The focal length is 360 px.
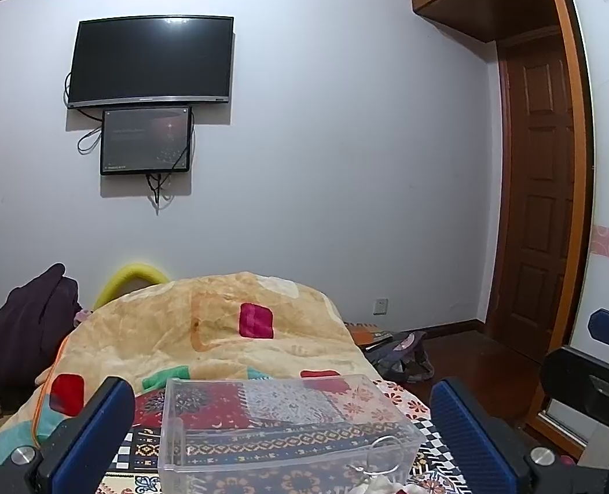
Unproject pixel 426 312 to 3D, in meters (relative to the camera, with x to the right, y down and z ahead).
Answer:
(0.780, 0.403, 2.139)

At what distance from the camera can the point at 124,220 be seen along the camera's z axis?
144.5cm

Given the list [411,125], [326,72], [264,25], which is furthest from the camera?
[411,125]

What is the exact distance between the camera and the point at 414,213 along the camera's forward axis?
6.468 ft

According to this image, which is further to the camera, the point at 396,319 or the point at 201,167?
the point at 396,319

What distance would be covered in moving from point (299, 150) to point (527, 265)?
1.535 meters

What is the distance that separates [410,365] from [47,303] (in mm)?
1525

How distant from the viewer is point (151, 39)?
1.277m

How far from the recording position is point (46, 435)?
0.442 metres

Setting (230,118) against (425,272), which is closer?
(230,118)

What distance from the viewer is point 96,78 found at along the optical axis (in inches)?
48.25

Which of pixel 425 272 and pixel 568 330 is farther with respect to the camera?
pixel 425 272

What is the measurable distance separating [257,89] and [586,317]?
1.701 m

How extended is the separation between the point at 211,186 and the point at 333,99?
749 mm

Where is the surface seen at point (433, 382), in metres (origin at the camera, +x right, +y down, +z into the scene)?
(0.655, 0.658, 1.601)

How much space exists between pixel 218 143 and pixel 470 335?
2.009 m

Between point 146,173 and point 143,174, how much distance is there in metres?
0.012

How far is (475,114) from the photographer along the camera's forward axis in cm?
205.1

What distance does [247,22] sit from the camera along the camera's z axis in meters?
1.484

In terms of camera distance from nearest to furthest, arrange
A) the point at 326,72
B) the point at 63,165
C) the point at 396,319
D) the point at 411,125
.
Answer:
the point at 63,165 < the point at 326,72 < the point at 411,125 < the point at 396,319

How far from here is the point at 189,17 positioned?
131.4cm

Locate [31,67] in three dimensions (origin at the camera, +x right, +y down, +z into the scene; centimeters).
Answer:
(-125.2, -89.4, 114.6)

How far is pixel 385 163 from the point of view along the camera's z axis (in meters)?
1.857
